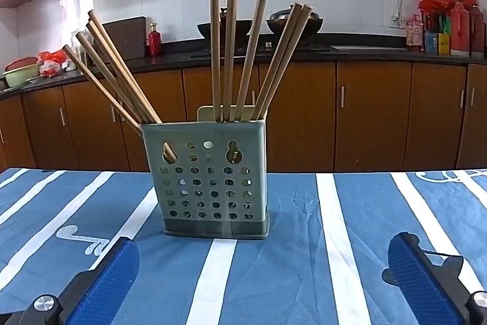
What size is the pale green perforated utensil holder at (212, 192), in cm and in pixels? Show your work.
Actual size: about 15.4 cm
Edge pixels: (202, 107), (207, 237)
Apparent size = sqrt((207 - 202)^2 + (237 - 107)^2) = 130 px
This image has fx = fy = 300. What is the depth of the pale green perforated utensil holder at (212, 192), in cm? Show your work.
Distance = focal length * actual size / apparent size = 300 * 15.4 / 130 = 35.5 cm
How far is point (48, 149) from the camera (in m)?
1.539
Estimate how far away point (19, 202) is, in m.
0.402
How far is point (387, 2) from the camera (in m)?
1.754
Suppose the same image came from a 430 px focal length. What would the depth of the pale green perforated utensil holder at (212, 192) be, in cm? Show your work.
Distance = focal length * actual size / apparent size = 430 * 15.4 / 130 = 50.9 cm
